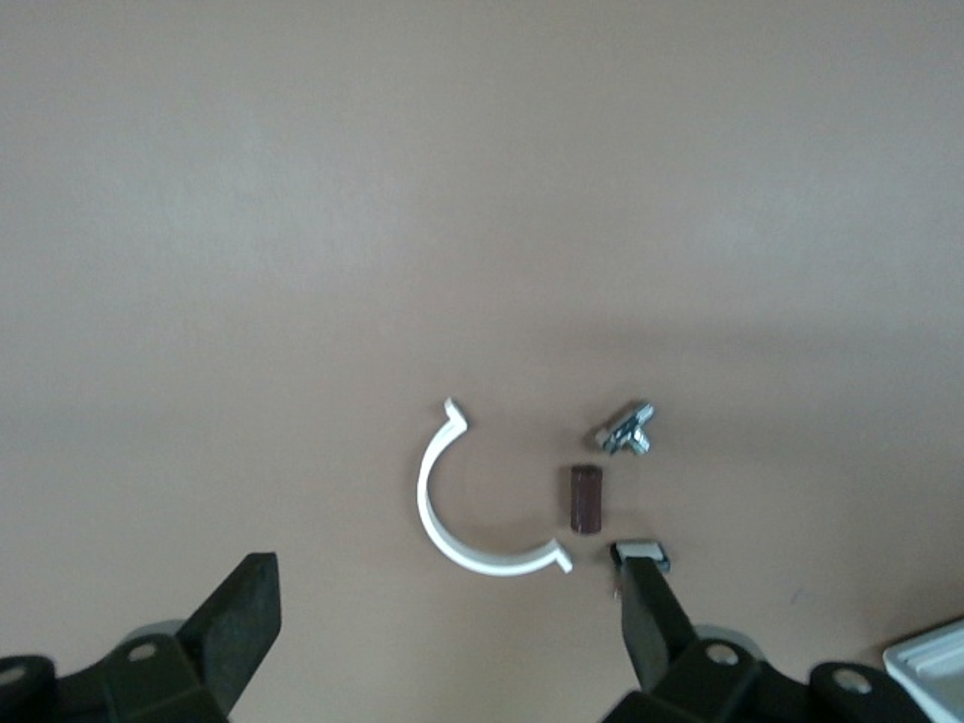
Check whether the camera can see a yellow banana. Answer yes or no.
No.
Find the small brown block and give the pixel.
(x=586, y=500)
Does the ray from the fingers go within 5 cm of the white curved clip at (x=430, y=499)? Answer yes or no.
No.
Point to a silver metal fitting.
(x=628, y=428)
